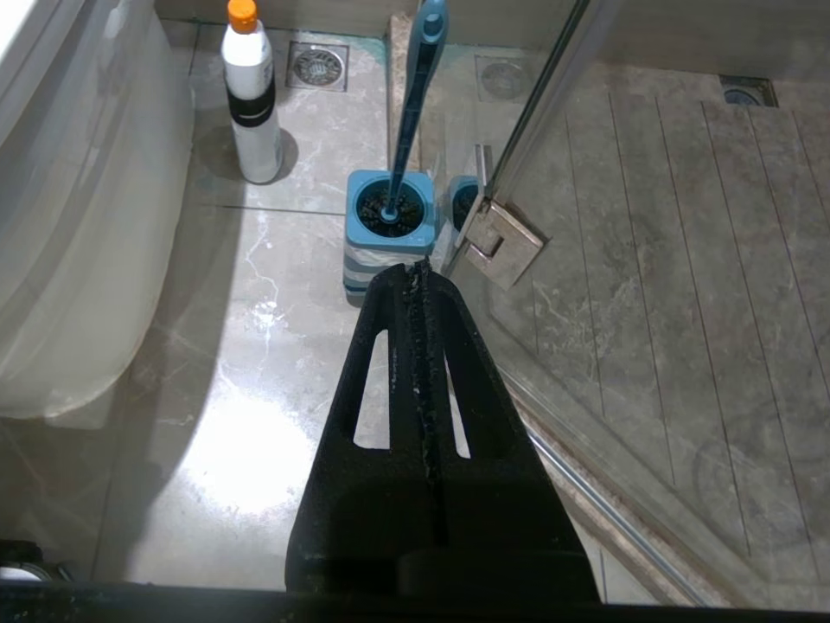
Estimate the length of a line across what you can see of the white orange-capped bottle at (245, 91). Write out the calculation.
Real size: about 5.8 cm
Edges: (227, 94), (274, 88)
Size in pixels = sqrt((274 - 227)^2 + (94 - 88)^2) = 47 px
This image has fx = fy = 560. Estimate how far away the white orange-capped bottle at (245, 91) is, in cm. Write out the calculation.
Distance from the camera = focal length * real size / size in pixels = 560 * 5.8 / 47 = 69.1 cm
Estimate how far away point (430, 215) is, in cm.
63.1
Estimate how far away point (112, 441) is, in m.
0.687
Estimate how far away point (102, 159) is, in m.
0.493
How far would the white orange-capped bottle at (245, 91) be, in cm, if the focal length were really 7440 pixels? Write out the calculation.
Distance from the camera = focal length * real size / size in pixels = 7440 * 5.8 / 47 = 918.1 cm
